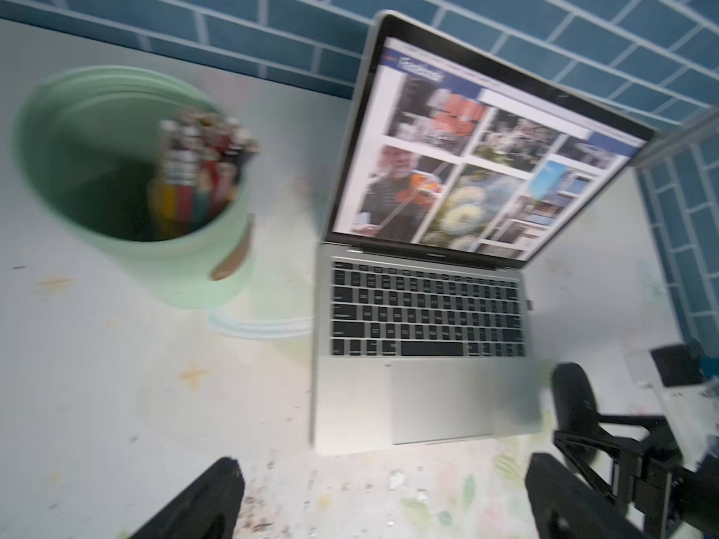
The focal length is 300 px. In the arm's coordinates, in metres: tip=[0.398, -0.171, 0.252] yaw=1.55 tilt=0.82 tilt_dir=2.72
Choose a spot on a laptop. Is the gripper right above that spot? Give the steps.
Laptop: at (479, 156)
Where the gripper would land: (293, 404)
Offset right in the image ≈ 0.135 m
Offset up in the image ≈ 0.211 m
Image right, in the arm's axes = (cos(yaw), sin(yaw)) = (cos(1.55), sin(1.55)) = (0.021, 1.000)
Image up, in the arm's axes = (-sin(yaw), cos(yaw)) = (-1.000, 0.021)
Move = offset right × image right + offset up × image up = 0.135 × (0.021, 1.000) + 0.211 × (-1.000, 0.021) = (-0.208, 0.139) m
Target = tip + move = (0.398, -0.171) + (-0.208, 0.139) = (0.190, -0.032) m
Distance to move = √((-0.208)² + 0.139²) = 0.250 m
Lined up (within 0.02 m)? 0.250 ≥ 0.02, so no
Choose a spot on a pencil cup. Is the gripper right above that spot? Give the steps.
Pencil cup: at (86, 135)
Where the gripper would land: (293, 404)
Offset right in the image ≈ -0.148 m
Offset up in the image ≈ 0.159 m
Image right, in the arm's axes = (cos(yaw), sin(yaw)) = (cos(1.55), sin(1.55)) = (0.021, 1.000)
Image up, in the arm's axes = (-sin(yaw), cos(yaw)) = (-1.000, 0.021)
Move = offset right × image right + offset up × image up = -0.148 × (0.021, 1.000) + 0.159 × (-1.000, 0.021) = (-0.162, -0.145) m
Target = tip + move = (0.398, -0.171) + (-0.162, -0.145) = (0.236, -0.316) m
Distance to move = √((-0.162)² + (-0.145)²) = 0.217 m
Lined up (within 0.02 m)? 0.217 ≥ 0.02, so no
